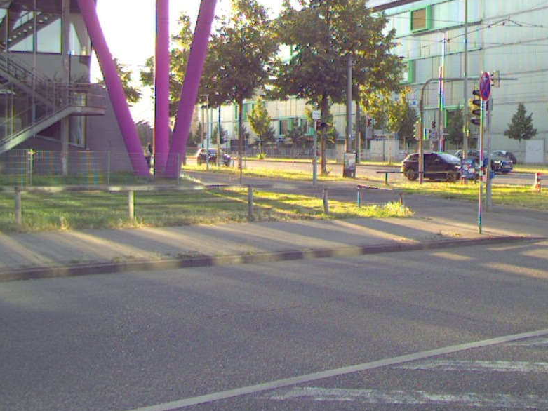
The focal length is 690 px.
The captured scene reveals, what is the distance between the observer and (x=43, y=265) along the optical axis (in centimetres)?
917

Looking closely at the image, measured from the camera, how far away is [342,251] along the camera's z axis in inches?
451

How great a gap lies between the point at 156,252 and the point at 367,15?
29.9 metres

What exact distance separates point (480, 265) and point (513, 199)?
12529mm

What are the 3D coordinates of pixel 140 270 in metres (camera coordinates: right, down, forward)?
(-1.78, 0.82, 9.33)

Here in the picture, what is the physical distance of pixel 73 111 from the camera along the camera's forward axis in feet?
118

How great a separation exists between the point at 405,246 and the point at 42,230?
20.5ft

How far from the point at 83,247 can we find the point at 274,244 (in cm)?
296

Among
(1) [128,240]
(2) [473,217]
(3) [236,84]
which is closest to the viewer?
(1) [128,240]

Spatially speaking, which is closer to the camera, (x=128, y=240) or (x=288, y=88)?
(x=128, y=240)

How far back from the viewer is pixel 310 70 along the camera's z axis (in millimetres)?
37250

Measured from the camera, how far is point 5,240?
1081 cm

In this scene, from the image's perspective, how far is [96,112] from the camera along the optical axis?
38.3m

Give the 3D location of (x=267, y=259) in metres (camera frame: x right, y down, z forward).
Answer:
(-0.09, 0.77, 10.36)

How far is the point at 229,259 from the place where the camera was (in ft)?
34.2

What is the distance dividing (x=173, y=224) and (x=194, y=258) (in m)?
3.05

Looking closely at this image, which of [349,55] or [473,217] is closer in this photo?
[473,217]

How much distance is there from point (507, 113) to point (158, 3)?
187ft

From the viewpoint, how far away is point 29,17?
34.7 metres

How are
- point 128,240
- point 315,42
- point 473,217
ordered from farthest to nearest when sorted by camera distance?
point 315,42 → point 473,217 → point 128,240

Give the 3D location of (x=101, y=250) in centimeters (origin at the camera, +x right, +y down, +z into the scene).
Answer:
(-254, 62, 1029)

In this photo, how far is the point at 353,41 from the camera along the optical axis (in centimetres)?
3714
